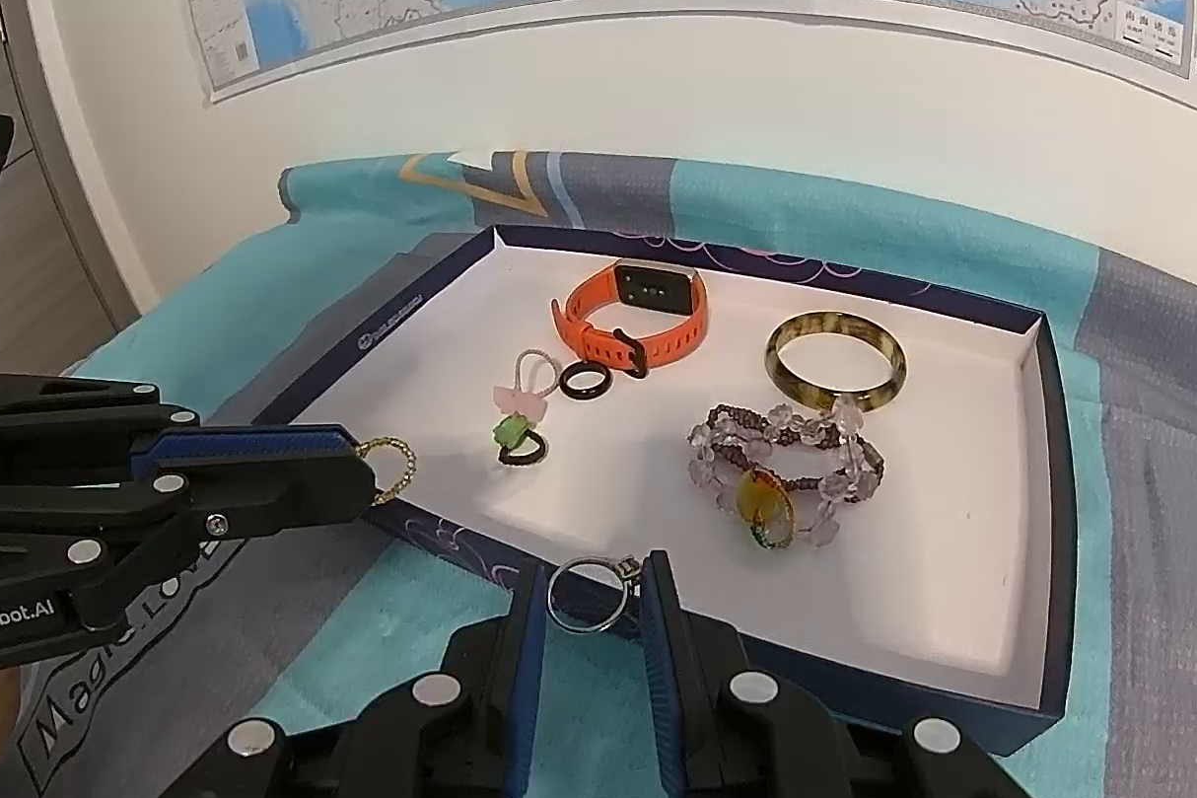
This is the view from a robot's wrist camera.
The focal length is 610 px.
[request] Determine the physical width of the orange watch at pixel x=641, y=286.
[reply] 6.8 centimetres
